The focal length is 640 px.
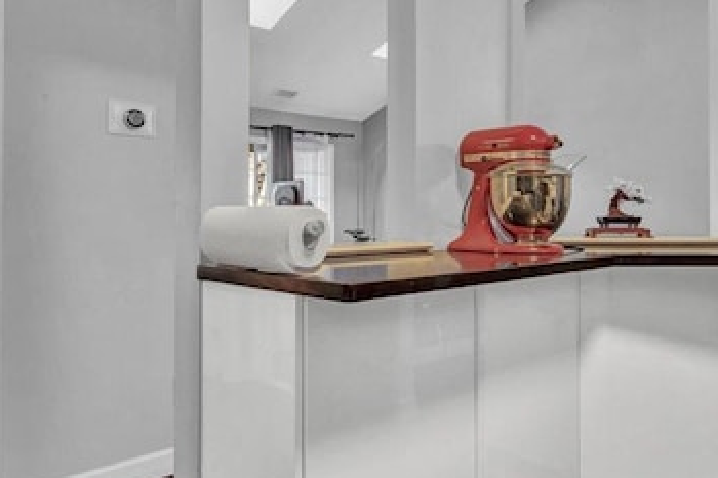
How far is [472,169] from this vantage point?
1.72m

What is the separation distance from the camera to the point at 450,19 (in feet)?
6.41

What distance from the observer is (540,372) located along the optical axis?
1.61 metres

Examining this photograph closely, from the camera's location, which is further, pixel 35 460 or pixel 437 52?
pixel 35 460

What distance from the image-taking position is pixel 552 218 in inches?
60.3

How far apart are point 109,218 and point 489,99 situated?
1584 mm

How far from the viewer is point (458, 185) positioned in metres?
2.00

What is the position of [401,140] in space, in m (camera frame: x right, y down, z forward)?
(0.13, -0.29, 1.90)

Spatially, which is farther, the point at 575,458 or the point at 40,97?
the point at 40,97

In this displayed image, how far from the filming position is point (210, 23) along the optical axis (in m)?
1.38

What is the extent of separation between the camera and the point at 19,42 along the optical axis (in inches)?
93.3

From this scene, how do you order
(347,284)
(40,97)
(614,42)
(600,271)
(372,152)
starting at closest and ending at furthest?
1. (347,284)
2. (600,271)
3. (40,97)
4. (614,42)
5. (372,152)

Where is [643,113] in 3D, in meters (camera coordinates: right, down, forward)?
(1.89, -0.83, 4.13)

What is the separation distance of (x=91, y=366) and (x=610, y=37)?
3.76m

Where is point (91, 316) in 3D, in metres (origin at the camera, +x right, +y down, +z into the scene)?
(-1.05, 0.30, 2.60)

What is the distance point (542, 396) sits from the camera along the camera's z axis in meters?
1.62

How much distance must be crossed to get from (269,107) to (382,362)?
481 centimetres

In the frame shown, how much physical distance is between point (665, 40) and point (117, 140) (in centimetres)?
338

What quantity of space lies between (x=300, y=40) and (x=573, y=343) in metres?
3.46

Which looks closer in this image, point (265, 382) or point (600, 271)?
point (265, 382)

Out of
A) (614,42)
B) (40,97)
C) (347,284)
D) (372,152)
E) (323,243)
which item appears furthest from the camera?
(372,152)

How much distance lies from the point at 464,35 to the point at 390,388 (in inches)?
48.7

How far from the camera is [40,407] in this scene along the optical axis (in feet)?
8.07
